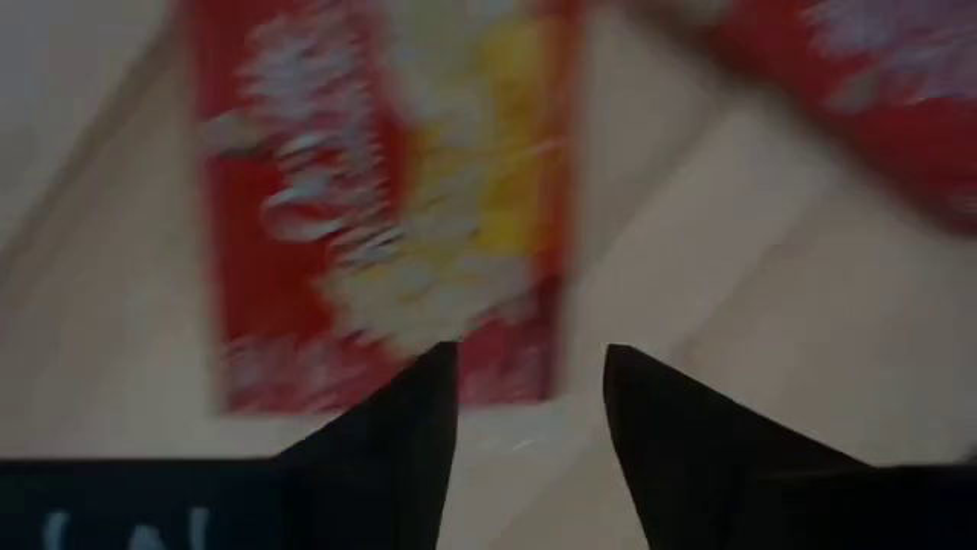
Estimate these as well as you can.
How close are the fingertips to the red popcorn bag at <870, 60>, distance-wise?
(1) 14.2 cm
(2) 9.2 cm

(1) 14.2 cm

